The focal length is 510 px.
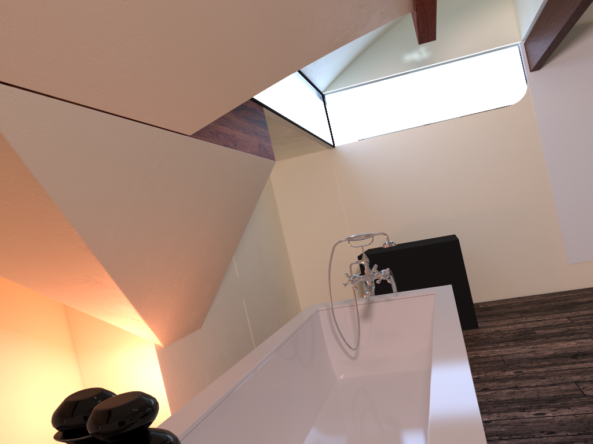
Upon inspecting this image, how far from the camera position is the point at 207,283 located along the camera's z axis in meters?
3.20

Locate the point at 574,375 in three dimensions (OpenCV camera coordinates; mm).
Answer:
(1569, 751, 2894)

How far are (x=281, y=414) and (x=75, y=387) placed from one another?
5.67ft

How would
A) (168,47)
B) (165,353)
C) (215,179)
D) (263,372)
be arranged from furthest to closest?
(165,353) > (215,179) > (263,372) > (168,47)

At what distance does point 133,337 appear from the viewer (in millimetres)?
2998

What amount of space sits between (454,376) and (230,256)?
2.24 m

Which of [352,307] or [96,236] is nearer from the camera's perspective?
[96,236]

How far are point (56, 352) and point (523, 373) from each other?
9.04 feet

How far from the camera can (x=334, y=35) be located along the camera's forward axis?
2.29 metres

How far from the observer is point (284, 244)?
5.79 m

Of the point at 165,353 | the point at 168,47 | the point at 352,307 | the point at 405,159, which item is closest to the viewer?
the point at 168,47

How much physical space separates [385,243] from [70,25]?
1.69 meters

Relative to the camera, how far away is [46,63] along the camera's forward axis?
4.12ft

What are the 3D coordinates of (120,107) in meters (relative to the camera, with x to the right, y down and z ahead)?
(-0.56, -0.43, 1.62)

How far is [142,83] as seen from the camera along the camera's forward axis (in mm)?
1602

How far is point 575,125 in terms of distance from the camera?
5.00m

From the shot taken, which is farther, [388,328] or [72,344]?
[72,344]

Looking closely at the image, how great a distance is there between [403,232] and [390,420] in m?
3.64

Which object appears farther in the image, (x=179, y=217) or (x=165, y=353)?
(x=165, y=353)

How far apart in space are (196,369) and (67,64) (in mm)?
2435

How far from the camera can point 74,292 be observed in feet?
7.28

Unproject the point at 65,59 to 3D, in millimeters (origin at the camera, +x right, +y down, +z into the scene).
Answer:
(-582, -460, 1291)

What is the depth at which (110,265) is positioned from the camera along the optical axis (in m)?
2.04
